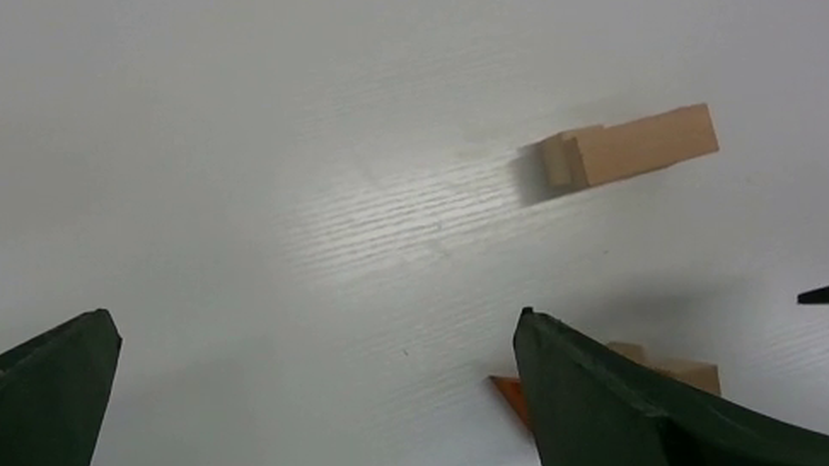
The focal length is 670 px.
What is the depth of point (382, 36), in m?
0.403
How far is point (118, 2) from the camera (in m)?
0.376
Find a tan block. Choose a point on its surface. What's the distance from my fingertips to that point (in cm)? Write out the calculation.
Where the fingertips would meet: at (312, 325), depth ≈ 14.9 cm
Tan block: at (655, 142), depth ≈ 38.1 cm
Ahead = object depth − fingertip depth = 38.1 − 14.9 = 23.2 cm
Right of the fingertips ≈ 18.7 cm
Down from the fingertips ≈ -7.5 cm
Straight-line distance = √(ahead² + right² + down²) = √(23.2² + 18.7² + (-7.5)²) = 30.7 cm
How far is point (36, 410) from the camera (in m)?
0.112
